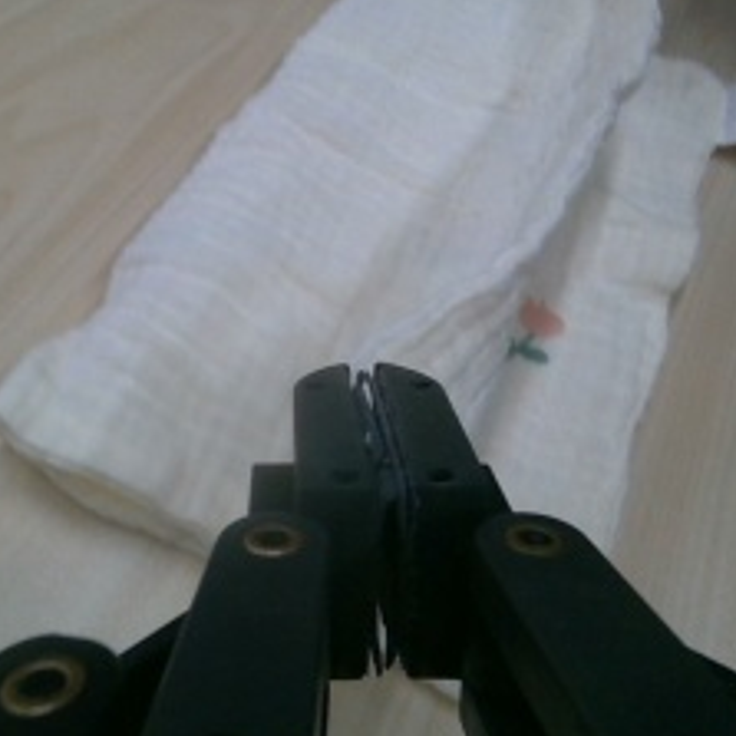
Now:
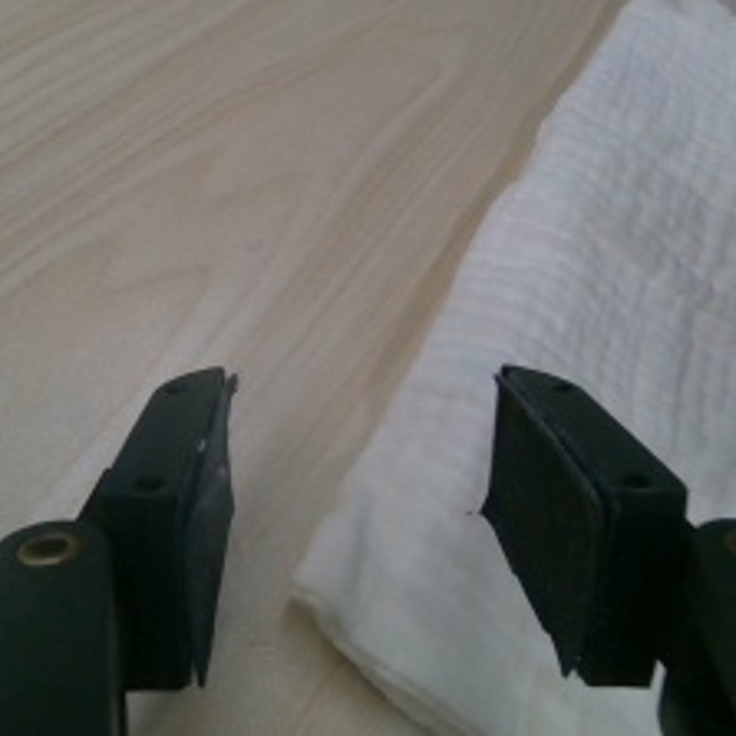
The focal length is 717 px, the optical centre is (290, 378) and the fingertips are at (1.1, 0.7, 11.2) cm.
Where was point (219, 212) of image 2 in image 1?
[24, 151]
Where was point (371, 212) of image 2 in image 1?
[153, 140]
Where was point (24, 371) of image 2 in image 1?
out of view
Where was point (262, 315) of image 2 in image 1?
[57, 223]
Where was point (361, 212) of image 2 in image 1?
[145, 141]
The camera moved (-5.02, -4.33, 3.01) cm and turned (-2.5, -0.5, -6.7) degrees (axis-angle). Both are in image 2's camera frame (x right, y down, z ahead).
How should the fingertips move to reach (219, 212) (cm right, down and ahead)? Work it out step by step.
Same point in image 1: (24, 151)
Lens distortion: small
With the camera's turn undone = (24, 151) rotated by (2.5, 0.5, 6.7) degrees = (57, 87)
Disparity in x = 57 - 219 = -162 px
Pixels from centre = 57 - 290 = -233 px
Depth = (focal length * move right - pixels from centre * move ahead) / disparity = (717 * (-5.02) - (-233) * 3.01) / (-162) = (-3599.34 - (-701.33)) / (-162) = -2898.01 / (-162) = 17.9 cm
Right of the camera = (x - centre x) * depth / focal length = (219 - 290) * 17.9 / 717 = -1.8 cm
Down from the camera = (y - centre y) * depth / focal length = (212 - 378) * 17.9 / 717 = -4.1 cm
From the fingertips = (right, down, depth) - fingertips = (-1.8, -4.1, 17.9) - (1.1, 0.7, 11.2) = (-2.9, -4.8, 6.7) cm
Would the fingertips close on that exact spot? no
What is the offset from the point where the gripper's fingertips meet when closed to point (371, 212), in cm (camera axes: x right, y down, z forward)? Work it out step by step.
Same point in image 1: (153, 140)
Lens distortion: small
With the camera's turn undone = (153, 140) rotated by (2.5, 0.5, 6.7) degrees = (188, 91)
Disparity in x = 188 - 371 = -183 px
Pixels from centre = 188 - 290 = -102 px
Depth = (focal length * move right - pixels from centre * move ahead) / disparity = (717 * (-5.02) - (-102) * 3.01) / (-183) = (-3599.34 - (-307.02)) / (-183) = -3292.32 / (-183) = 18.0 cm
Right of the camera = (x - centre x) * depth / focal length = (371 - 290) * 18.0 / 717 = 2.0 cm
Down from the camera = (y - centre y) * depth / focal length = (212 - 378) * 18.0 / 717 = -4.2 cm
From the fingertips = (right, down, depth) - fingertips = (2.0, -4.2, 18.0) - (1.1, 0.7, 11.2) = (0.9, -4.9, 6.8) cm
Would the fingertips close on that exact spot? no
